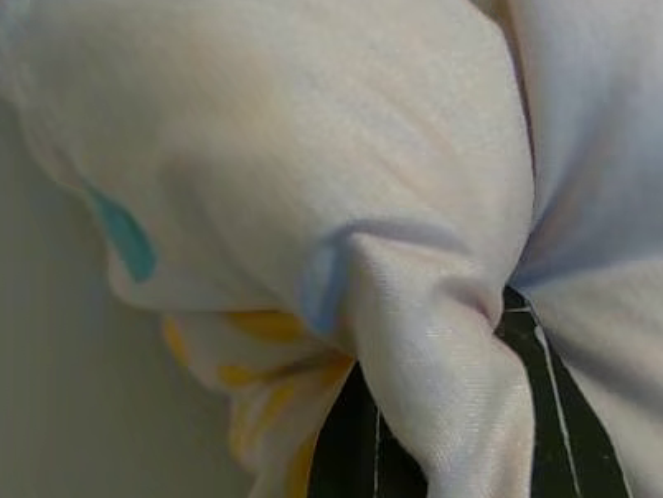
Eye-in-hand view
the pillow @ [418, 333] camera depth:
65 mm.
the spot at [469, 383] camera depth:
66 mm.
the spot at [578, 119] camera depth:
90 mm.
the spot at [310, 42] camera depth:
82 mm.
